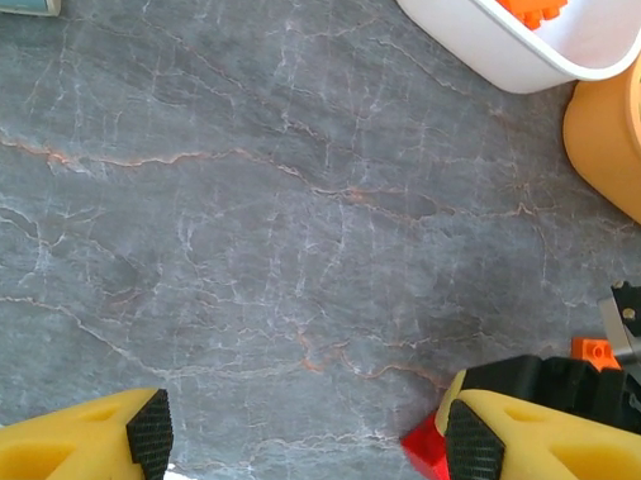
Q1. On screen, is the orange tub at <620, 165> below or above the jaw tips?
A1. Above.

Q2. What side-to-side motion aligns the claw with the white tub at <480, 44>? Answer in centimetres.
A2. Right: 10.0 cm.

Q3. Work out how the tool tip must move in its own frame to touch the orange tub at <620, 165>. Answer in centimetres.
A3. Right: 19.6 cm, then down: 2.8 cm, then forward: 23.4 cm.

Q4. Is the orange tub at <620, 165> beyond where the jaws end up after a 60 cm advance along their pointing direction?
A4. No.

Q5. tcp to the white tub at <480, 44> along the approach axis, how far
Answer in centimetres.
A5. Around 24.5 cm.

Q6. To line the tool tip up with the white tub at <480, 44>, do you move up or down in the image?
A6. Up.

